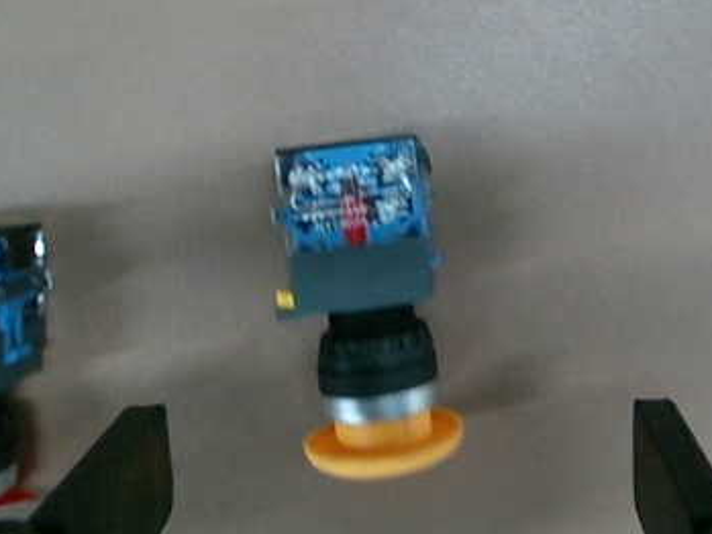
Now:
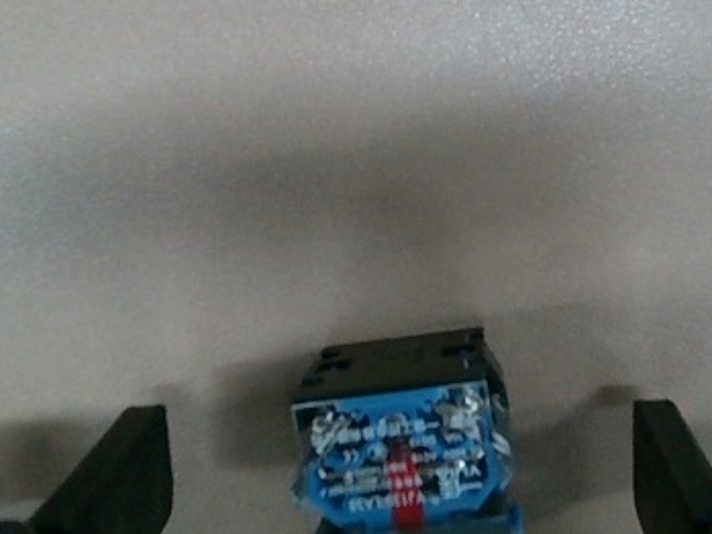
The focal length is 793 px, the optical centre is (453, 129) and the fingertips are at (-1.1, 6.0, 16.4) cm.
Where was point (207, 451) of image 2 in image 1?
[205, 226]
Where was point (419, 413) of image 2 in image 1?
[365, 162]
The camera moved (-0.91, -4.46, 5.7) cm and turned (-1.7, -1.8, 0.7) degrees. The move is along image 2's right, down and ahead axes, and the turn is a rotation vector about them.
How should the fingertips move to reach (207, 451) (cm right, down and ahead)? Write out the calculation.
Match in image 1: (205, 226)
Lens distortion: small
With the camera's turn undone = (205, 226) rotated by (1.7, 1.8, -0.7) degrees = (234, 204)
Shift in y = 204 - 451 = -247 px
Pixels from centre = 204 - 129 = 75 px
Depth = (focal length * move down - pixels from centre * move ahead) / shift = (793 * (-4.46) - 75 * 5.7) / (-247) = (-3536.78 - 427.5) / (-247) = -3964.28 / (-247) = 16.0 cm
Right of the camera = (x - centre x) * depth / focal length = (207 - 453) * 16.0 / 793 = -5.0 cm
Down from the camera = (y - centre y) * depth / focal length = (451 - 129) * 16.0 / 793 = 6.5 cm
From the fingertips = (right, down, depth) - fingertips = (-5.0, 6.5, 16.0) - (-1.1, 6.0, 16.4) = (-3.9, 0.5, -0.4) cm
Between the fingers? maybe
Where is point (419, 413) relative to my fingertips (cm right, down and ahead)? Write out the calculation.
Match in image 1: (365, 162)
Lens distortion: small
With the camera's turn undone = (365, 162) rotated by (1.7, 1.8, -0.7) degrees = (390, 139)
Shift in y = 139 - 413 = -274 px
Pixels from centre = 139 - 129 = 10 px
Depth = (focal length * move down - pixels from centre * move ahead) / shift = (793 * (-4.46) - 10 * 5.7) / (-274) = (-3536.78 - 57) / (-274) = -3593.78 / (-274) = 13.1 cm
Right of the camera = (x - centre x) * depth / focal length = (419 - 453) * 13.1 / 793 = -0.6 cm
Down from the camera = (y - centre y) * depth / focal length = (413 - 129) * 13.1 / 793 = 4.7 cm
From the fingertips = (right, down, depth) - fingertips = (-0.6, 4.7, 13.1) - (-1.1, 6.0, 16.4) = (0.5, -1.3, -3.3) cm
Between the fingers? maybe
